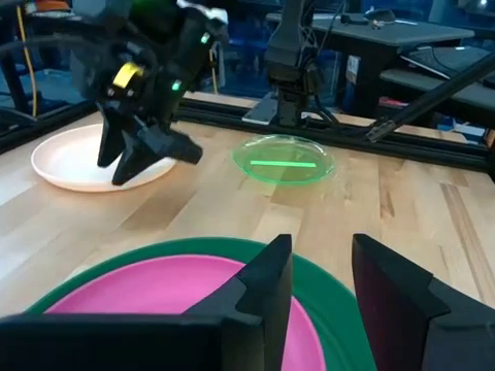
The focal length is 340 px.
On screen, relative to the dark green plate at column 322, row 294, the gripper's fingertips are higher.
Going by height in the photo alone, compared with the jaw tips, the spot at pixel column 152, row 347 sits lower.
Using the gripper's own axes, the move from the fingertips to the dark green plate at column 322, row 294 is 2 cm right, 11 cm down and 12 cm forward.
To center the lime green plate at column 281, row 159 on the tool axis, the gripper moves 3 cm left and 8 cm down.
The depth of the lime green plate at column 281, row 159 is 53 cm.
